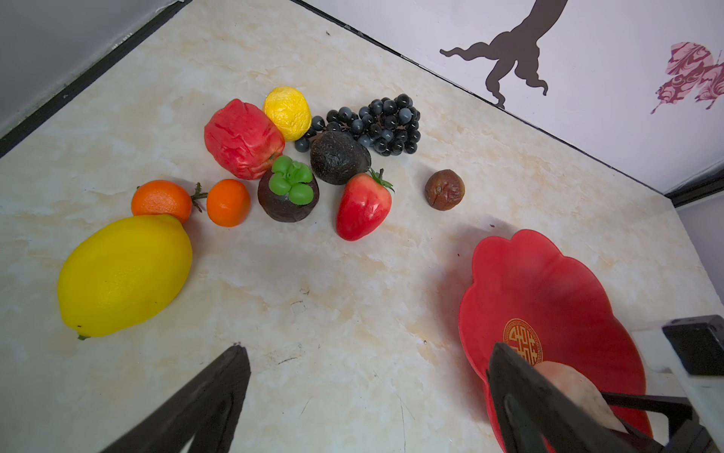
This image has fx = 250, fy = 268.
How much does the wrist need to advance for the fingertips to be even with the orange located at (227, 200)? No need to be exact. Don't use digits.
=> fifteen centimetres
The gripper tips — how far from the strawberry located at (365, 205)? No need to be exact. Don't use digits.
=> nineteen centimetres
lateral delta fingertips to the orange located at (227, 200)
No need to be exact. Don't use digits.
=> thirteen centimetres left
